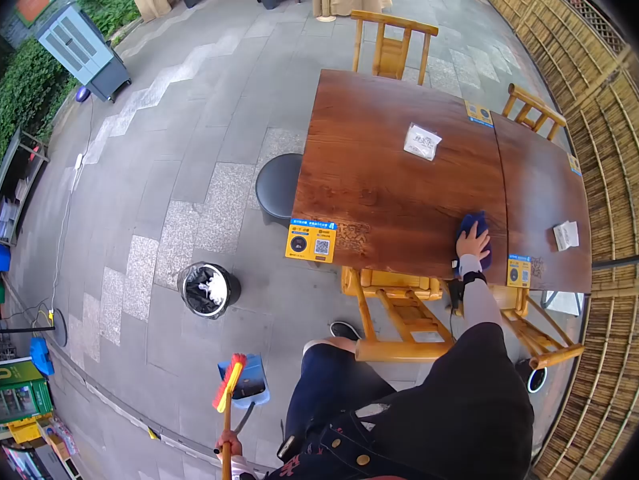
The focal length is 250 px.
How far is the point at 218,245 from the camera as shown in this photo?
4.680 ft

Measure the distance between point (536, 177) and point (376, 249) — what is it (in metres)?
0.908

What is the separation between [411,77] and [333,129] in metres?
1.466

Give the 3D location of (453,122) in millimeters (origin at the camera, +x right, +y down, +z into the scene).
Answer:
(489, -423, 719)

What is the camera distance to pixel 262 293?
137.0 cm

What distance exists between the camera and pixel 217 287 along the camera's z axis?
49.79 inches

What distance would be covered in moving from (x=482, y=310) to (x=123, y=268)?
6.717 feet

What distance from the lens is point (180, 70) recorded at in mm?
1740

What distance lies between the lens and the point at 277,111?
1589mm

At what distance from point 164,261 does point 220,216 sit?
51.4 cm

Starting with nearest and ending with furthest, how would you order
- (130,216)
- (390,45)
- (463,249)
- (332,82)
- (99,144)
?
(463,249), (332,82), (390,45), (130,216), (99,144)

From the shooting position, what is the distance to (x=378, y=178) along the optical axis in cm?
68.3

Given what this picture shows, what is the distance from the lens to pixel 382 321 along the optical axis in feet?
4.339

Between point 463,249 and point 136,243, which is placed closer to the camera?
point 463,249

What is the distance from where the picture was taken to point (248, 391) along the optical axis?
3.371 ft

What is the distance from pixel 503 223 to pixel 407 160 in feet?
1.301

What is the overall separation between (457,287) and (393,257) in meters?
0.196

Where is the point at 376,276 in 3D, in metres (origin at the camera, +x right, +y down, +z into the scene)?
(0.258, 0.163, 1.080)

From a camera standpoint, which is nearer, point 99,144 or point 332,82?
point 332,82

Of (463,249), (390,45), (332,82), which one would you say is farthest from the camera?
(390,45)

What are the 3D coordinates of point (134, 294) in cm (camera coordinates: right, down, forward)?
(-131.7, 39.0, 136.0)

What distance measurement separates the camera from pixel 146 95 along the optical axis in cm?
173.1

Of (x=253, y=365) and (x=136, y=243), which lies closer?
(x=253, y=365)
